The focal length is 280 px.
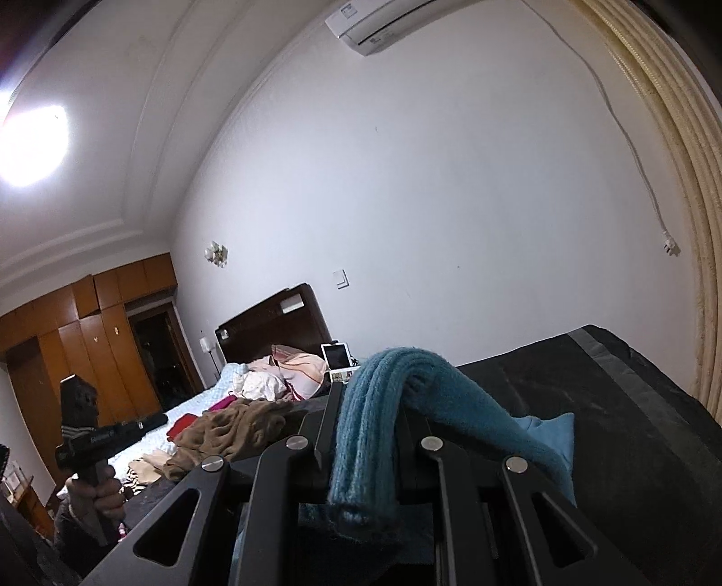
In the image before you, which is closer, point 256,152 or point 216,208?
point 256,152

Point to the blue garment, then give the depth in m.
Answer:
(374, 414), 0.087 m

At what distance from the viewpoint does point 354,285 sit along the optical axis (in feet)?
4.700

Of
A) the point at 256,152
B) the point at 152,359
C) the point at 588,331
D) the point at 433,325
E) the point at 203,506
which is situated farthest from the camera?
the point at 152,359

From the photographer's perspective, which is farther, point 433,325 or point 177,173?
point 177,173

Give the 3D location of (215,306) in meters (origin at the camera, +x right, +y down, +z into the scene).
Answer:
(-1.545, -0.127, 2.566)

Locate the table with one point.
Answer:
(632, 405)

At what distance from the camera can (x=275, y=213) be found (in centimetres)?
160.9

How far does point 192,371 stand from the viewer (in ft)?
12.299

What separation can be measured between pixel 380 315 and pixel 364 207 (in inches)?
21.33

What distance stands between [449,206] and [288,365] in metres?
1.341

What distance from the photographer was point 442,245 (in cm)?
110.1

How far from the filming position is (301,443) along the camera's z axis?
7.7 cm

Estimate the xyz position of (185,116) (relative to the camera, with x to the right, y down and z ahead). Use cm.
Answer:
(-133.6, -149.3, 131.0)

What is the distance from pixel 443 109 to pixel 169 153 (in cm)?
219.3

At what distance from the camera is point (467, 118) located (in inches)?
32.88

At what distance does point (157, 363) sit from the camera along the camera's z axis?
3445 mm

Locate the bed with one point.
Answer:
[189, 405]

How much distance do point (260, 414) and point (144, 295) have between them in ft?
11.850

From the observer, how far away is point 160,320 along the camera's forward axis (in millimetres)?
3576
